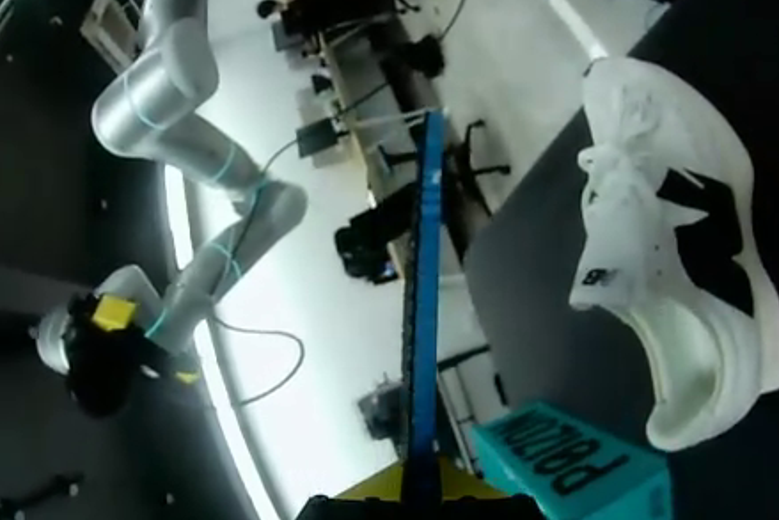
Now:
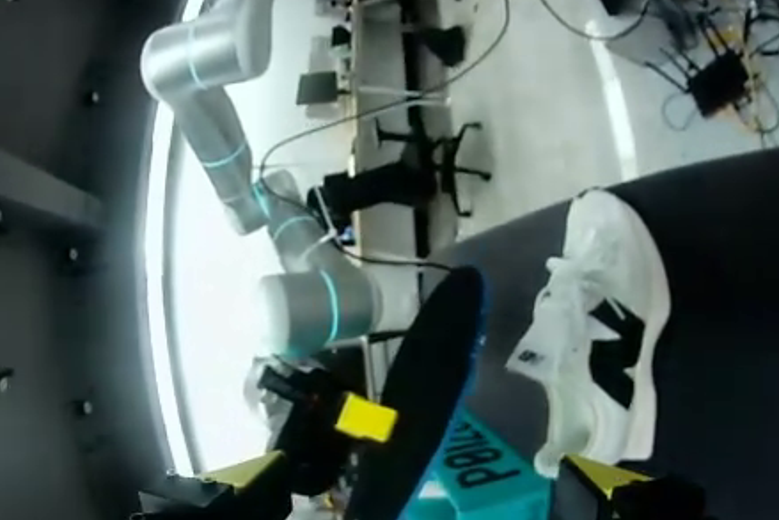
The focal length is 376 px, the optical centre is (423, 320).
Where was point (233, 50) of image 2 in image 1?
[170, 79]
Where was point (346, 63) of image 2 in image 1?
[336, 105]
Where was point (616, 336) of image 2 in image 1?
[702, 215]
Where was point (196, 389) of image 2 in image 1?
[277, 459]
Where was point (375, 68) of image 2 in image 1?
[365, 102]
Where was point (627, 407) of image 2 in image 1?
[750, 312]
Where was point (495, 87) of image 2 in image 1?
[484, 81]
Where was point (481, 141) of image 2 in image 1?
[489, 137]
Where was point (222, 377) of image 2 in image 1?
[301, 441]
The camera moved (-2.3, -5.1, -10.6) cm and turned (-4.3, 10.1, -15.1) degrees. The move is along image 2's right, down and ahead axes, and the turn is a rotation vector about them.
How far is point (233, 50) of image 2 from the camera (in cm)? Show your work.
Match in image 1: (170, 79)
Lens distortion: too large to triangulate
Estimated depth ≈ 32.7 cm
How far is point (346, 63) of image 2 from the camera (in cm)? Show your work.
Match in image 1: (336, 105)
Lens distortion: too large to triangulate
Estimated depth ≈ 285.6 cm
